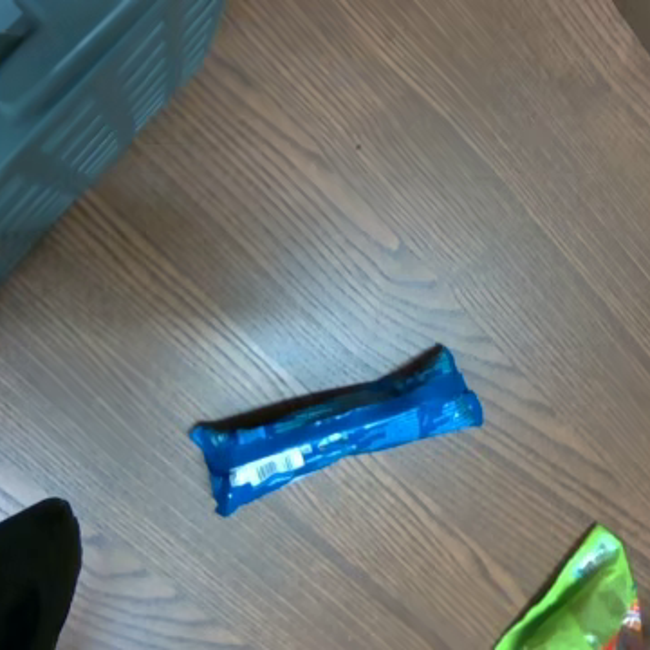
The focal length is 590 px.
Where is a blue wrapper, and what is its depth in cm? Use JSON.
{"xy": [416, 405], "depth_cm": 40.1}
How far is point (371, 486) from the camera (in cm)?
43.4
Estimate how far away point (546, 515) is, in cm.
47.9
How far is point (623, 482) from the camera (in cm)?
49.7
